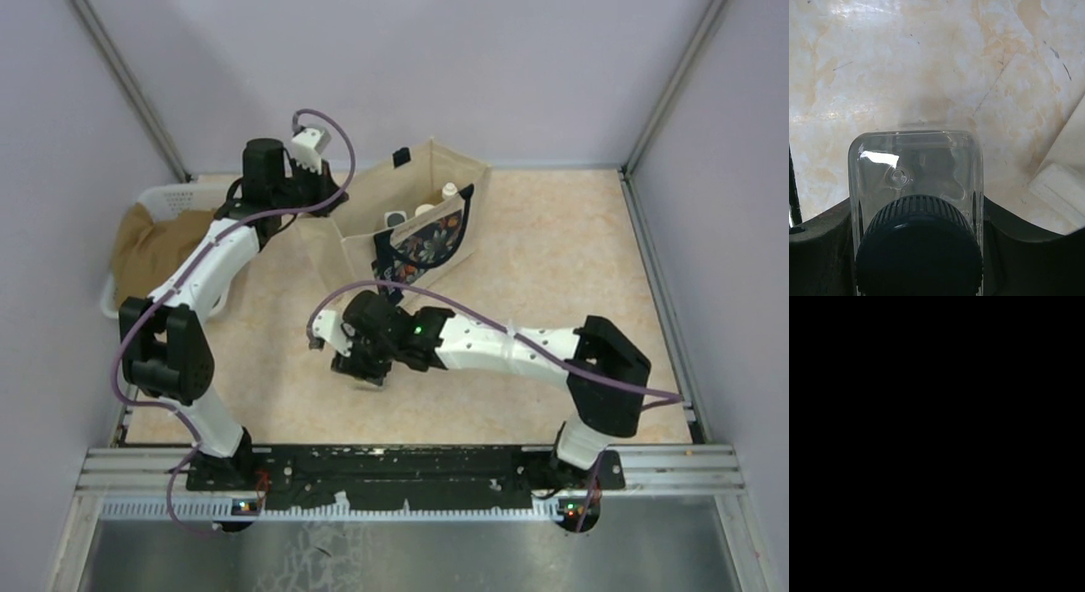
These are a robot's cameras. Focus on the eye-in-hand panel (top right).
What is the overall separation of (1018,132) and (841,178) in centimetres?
18.4

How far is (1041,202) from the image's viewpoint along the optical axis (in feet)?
0.867

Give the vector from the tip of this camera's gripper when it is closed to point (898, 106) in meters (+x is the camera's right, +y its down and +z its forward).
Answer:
(-0.027, -0.061, 0.084)

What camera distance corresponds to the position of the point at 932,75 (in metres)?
0.232

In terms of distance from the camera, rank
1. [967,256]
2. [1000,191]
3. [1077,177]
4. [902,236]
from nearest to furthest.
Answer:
[967,256], [902,236], [1077,177], [1000,191]

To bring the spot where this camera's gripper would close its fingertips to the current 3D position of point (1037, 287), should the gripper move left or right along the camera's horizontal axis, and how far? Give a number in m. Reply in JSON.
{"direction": "right", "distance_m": 0.022}

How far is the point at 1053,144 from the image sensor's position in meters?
0.235

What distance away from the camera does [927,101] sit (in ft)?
0.771

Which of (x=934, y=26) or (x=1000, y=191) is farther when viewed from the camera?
(x=1000, y=191)

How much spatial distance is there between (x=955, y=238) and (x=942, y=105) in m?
0.185

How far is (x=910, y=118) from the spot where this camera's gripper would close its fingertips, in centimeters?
10.1

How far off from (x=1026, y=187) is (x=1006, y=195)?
2.4cm

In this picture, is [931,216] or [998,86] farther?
[998,86]

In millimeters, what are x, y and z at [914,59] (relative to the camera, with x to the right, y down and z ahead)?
(-21, -84, 228)

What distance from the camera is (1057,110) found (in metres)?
0.252

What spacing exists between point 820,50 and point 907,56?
8.0 cm

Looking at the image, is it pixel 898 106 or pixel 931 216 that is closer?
pixel 931 216

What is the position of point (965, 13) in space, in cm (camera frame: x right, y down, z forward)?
(2.7, -12.7, 22.8)

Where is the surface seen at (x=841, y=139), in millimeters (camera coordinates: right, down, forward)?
(-92, -9, 230)

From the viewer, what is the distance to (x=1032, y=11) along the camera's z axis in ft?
0.774

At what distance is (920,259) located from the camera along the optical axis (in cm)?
6.9

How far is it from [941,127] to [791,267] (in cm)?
21.4

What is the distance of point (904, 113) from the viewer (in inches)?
9.20

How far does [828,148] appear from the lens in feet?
0.752

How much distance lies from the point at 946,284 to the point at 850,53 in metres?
0.215

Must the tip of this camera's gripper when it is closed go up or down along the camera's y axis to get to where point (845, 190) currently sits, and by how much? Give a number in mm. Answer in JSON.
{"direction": "down", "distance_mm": 21}

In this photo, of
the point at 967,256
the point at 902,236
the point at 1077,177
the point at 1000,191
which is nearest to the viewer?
the point at 967,256
